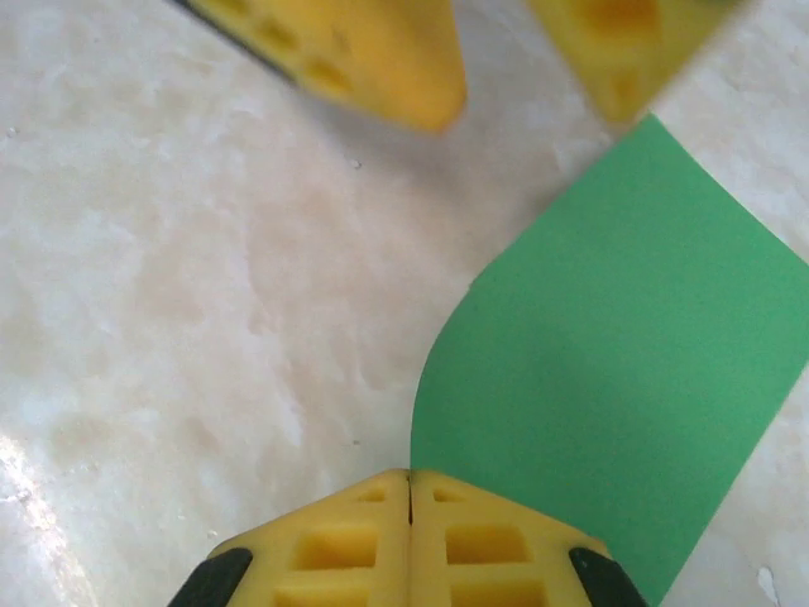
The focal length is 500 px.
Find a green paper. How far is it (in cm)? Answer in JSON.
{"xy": [608, 376], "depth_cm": 15.2}
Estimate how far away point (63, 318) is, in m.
0.137
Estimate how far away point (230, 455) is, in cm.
13.1
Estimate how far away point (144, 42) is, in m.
0.177
